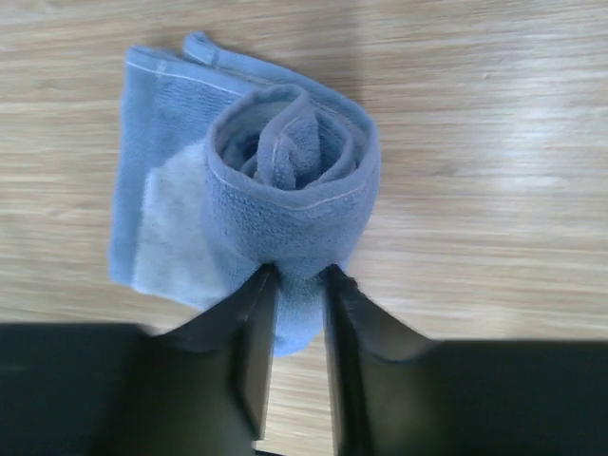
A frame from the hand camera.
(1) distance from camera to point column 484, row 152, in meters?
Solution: Somewhere near 0.15 m.
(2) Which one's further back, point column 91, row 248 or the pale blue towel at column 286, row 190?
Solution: I'd go with point column 91, row 248.
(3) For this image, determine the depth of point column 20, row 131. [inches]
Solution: About 8 in from the camera.
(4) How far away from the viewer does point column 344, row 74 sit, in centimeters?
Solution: The depth is 15 cm.
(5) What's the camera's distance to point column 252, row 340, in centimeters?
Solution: I'd estimate 9 cm.
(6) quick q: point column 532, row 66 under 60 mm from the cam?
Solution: No
